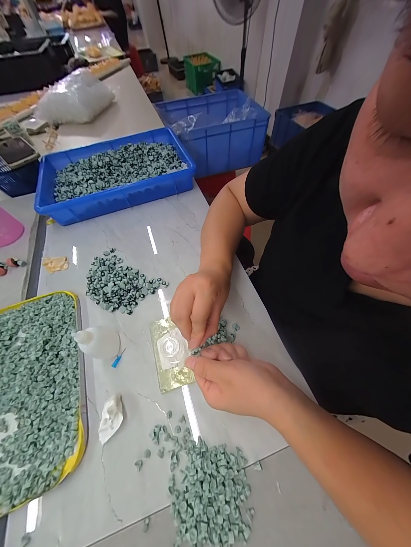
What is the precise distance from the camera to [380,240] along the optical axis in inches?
2.74

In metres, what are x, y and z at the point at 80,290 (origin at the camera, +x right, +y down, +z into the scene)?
(-0.242, 0.033, 0.348)

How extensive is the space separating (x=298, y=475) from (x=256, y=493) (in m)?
0.05

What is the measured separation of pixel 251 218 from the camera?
36.1 centimetres

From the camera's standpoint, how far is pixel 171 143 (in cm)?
55.0

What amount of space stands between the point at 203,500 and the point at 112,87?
4.489 ft

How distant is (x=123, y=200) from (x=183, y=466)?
50.1 cm

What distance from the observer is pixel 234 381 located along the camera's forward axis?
7.43 inches

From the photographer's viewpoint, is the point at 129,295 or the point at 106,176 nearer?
the point at 129,295

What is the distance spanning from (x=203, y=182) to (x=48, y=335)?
1.01 metres

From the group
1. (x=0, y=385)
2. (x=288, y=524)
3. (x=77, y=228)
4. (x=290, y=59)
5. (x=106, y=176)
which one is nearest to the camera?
(x=288, y=524)

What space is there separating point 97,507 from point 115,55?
6.707 ft

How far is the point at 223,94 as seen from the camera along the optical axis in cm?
103.1

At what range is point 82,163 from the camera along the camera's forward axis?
50.5 centimetres

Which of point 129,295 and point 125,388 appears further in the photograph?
point 129,295

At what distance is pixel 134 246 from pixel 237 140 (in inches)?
33.29

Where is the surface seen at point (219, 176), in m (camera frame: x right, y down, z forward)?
(0.079, -0.565, 1.045)

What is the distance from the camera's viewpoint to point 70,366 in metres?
0.27

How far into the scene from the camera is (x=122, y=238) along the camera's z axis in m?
0.41

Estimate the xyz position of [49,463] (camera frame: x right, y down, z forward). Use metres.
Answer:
(-0.195, 0.237, 0.223)

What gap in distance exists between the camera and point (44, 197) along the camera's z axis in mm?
418

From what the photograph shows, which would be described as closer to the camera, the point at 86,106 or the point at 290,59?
the point at 86,106

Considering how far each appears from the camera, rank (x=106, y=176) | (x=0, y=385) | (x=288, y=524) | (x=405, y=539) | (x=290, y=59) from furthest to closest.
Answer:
(x=290, y=59)
(x=106, y=176)
(x=0, y=385)
(x=288, y=524)
(x=405, y=539)
